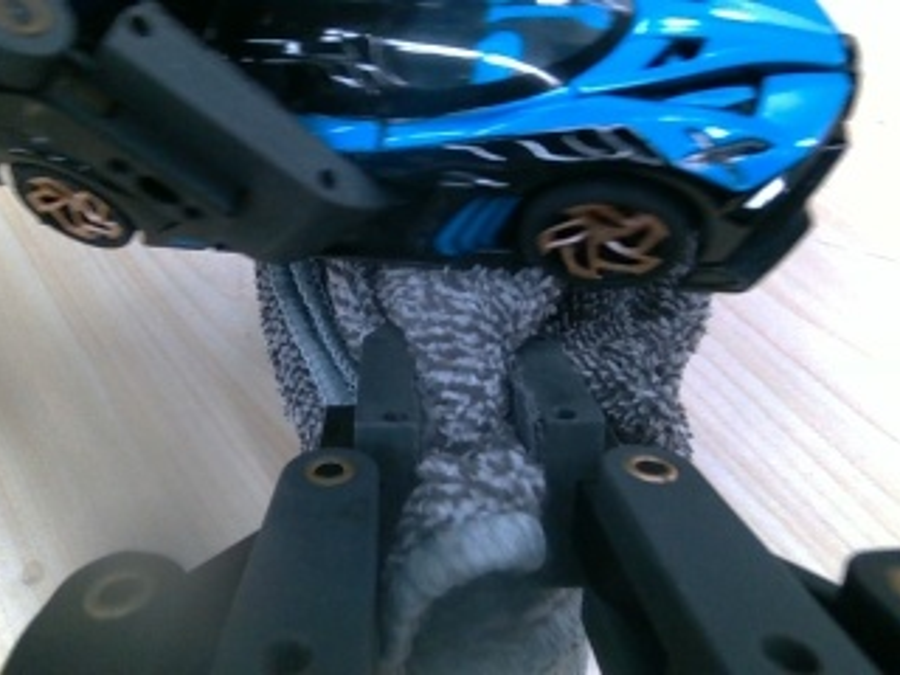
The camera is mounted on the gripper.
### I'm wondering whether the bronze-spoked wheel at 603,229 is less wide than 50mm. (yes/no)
Yes

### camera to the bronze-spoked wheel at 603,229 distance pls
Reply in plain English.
From where the picture was taken, the bronze-spoked wheel at 603,229 is about 84mm away.

